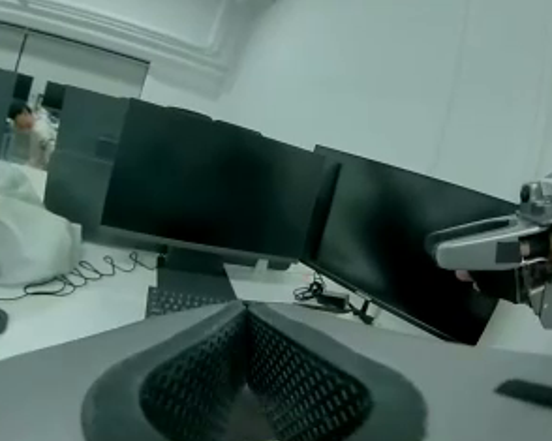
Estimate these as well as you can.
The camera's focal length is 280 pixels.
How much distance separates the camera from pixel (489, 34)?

0.66 metres

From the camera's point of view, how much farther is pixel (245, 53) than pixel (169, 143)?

2.34 metres

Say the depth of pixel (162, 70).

3.01 metres

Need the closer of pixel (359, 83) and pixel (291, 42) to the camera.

Pixel (359, 83)

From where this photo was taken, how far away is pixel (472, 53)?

0.72 metres

